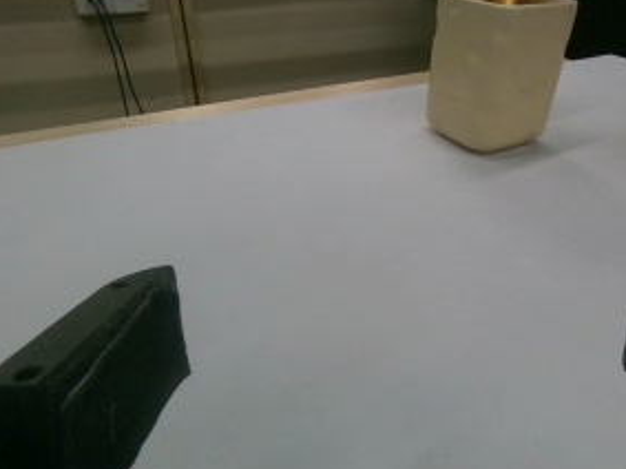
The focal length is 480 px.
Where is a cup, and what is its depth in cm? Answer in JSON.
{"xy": [496, 71], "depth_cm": 33.9}
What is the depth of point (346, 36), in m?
1.642
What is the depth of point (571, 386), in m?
0.201
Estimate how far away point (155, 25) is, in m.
1.305
